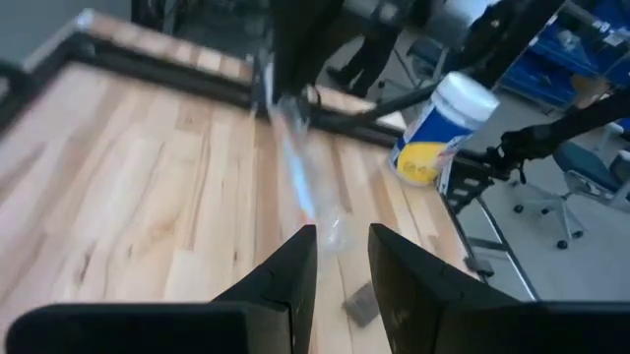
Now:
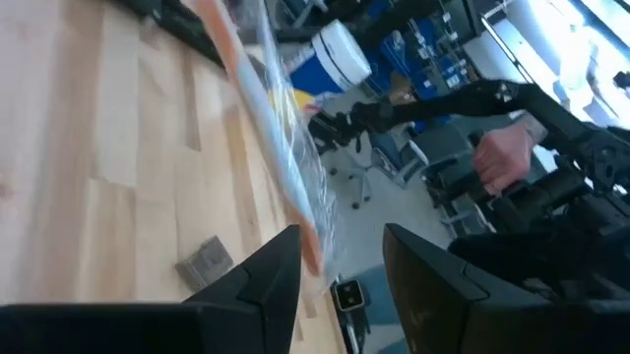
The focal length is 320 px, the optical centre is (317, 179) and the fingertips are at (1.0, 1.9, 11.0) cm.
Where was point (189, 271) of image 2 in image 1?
[353, 309]
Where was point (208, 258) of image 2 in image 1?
[366, 298]
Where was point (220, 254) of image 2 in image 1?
[375, 294]
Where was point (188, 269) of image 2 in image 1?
[352, 307]
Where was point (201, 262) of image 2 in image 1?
[362, 301]
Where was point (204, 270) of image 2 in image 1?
[365, 308]
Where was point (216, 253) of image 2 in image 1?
[371, 294]
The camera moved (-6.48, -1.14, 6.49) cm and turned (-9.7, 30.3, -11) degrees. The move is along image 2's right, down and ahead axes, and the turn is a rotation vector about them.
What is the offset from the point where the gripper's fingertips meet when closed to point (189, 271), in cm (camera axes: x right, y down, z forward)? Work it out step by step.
Match in image 1: (353, 309)
Lens distortion: small
Corrected for the turn = (353, 309) rotated by (9.7, -30.3, 11) degrees = (156, 246)
Parallax in x = 156 - 189 = -33 px
Pixels from centre = 156 - 317 = -161 px
Depth = (focal length * move right - pixels from centre * move ahead) / parallax = (320 * (-6.48) - (-161) * 6.49) / (-33) = (-2073.6 - (-1044.89)) / (-33) = -1028.71 / (-33) = 31.2 cm
Right of the camera = (x - centre x) * depth / focal length = (189 - 317) * 31.2 / 320 = -12.5 cm
Down from the camera = (y - centre y) * depth / focal length = (271 - 179) * 31.2 / 320 = 9.0 cm
Offset = (right, down, depth) - fingertips = (-12.5, 9.0, 31.2) - (1.0, 1.9, 11.0) = (-13.5, 7.1, 20.2) cm
Between the fingers? no
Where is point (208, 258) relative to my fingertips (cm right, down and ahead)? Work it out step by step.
Match in image 1: (366, 298)
Lens distortion: small
Corrected for the turn = (366, 298) rotated by (9.7, -30.3, 11) degrees = (173, 236)
Parallax in x = 173 - 208 = -35 px
Pixels from centre = 173 - 317 = -144 px
Depth = (focal length * move right - pixels from centre * move ahead) / parallax = (320 * (-6.48) - (-144) * 6.49) / (-35) = (-2073.6 - (-934.56)) / (-35) = -1139.04 / (-35) = 32.5 cm
Right of the camera = (x - centre x) * depth / focal length = (208 - 317) * 32.5 / 320 = -11.1 cm
Down from the camera = (y - centre y) * depth / focal length = (258 - 179) * 32.5 / 320 = 8.0 cm
Offset = (right, down, depth) - fingertips = (-11.1, 8.0, 32.5) - (1.0, 1.9, 11.0) = (-12.1, 6.1, 21.5) cm
Between the fingers? no
